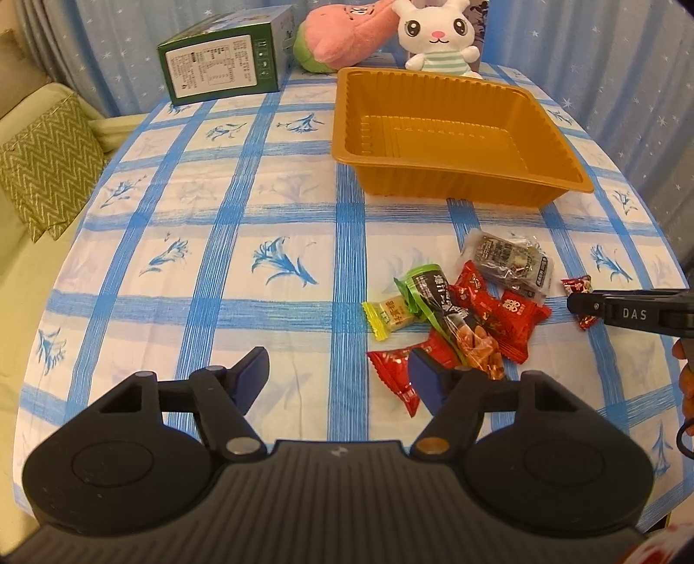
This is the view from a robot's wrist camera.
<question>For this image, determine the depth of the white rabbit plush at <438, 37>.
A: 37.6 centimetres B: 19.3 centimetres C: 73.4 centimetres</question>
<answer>A</answer>
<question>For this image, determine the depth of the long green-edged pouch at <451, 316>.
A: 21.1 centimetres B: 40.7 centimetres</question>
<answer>A</answer>
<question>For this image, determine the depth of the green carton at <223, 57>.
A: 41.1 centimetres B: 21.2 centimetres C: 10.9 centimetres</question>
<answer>A</answer>
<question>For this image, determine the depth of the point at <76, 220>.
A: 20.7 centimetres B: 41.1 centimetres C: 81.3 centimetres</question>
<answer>C</answer>
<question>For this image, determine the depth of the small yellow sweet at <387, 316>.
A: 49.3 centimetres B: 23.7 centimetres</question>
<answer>B</answer>
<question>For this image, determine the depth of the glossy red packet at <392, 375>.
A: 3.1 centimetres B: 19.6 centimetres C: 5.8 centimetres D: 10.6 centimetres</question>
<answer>B</answer>
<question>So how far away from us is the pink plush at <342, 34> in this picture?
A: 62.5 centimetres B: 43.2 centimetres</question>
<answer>B</answer>
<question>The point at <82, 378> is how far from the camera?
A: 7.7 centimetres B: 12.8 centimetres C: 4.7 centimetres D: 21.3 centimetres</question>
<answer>D</answer>
